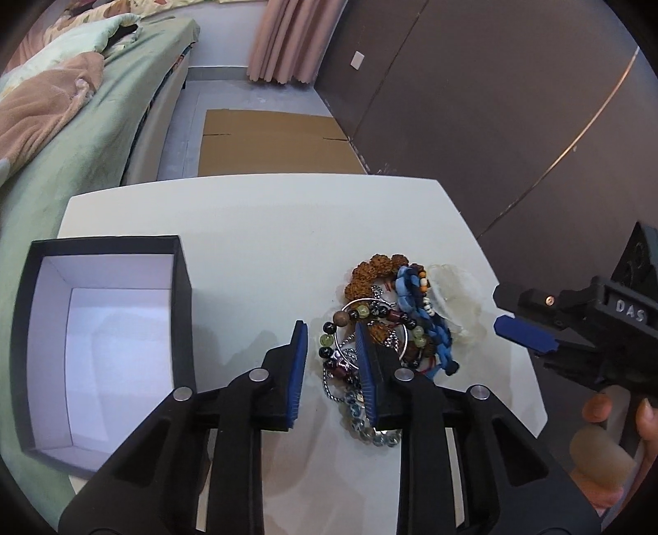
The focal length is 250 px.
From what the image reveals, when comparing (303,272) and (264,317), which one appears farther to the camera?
(303,272)

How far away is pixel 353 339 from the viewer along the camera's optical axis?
0.172 m

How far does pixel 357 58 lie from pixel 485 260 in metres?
1.234

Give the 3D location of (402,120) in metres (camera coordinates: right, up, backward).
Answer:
(0.276, 0.542, -0.816)

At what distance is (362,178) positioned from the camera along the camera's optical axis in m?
0.270

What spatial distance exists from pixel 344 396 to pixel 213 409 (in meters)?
0.103

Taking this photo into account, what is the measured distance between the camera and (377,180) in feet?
0.912

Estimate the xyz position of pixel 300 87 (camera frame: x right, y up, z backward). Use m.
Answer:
(-0.187, 1.172, -1.372)

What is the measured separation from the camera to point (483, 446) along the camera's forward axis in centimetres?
4.1

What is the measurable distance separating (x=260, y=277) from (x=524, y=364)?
0.300 metres

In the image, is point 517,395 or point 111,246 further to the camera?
point 517,395

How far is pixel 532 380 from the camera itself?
207 millimetres

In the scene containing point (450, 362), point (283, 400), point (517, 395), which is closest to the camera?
point (283, 400)

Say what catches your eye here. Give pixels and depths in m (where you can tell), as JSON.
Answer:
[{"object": "sheer white pouch", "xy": [452, 300], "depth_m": 0.185}, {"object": "bed", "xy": [135, 91]}, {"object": "white bench", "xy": [255, 231], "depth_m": 0.192}, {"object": "open black box", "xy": [185, 283]}, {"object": "blue braided cord", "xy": [427, 316]}]

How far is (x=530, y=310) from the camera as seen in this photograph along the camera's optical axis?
115 millimetres

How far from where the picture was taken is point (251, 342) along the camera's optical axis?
0.494 feet

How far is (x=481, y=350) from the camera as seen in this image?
8.16 inches

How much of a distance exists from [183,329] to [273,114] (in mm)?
1282
